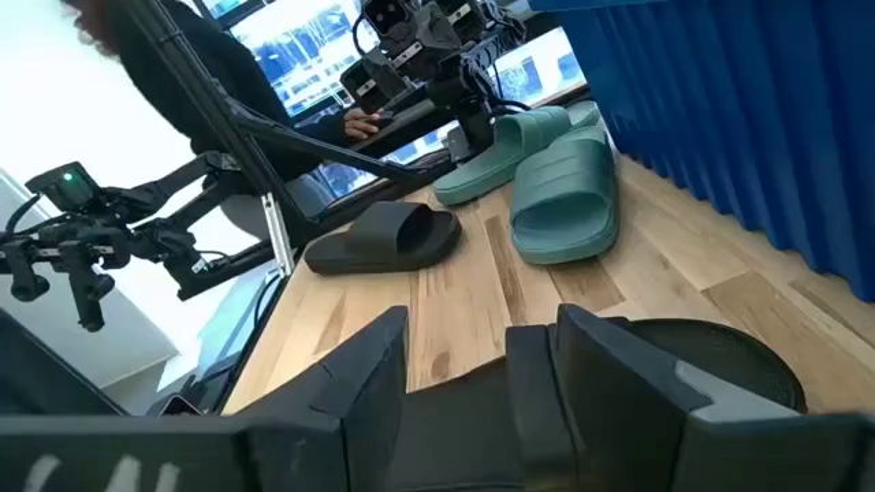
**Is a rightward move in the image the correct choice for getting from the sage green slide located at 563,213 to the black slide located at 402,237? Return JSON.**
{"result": "no"}

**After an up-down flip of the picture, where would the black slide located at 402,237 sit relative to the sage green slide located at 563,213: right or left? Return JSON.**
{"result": "left"}

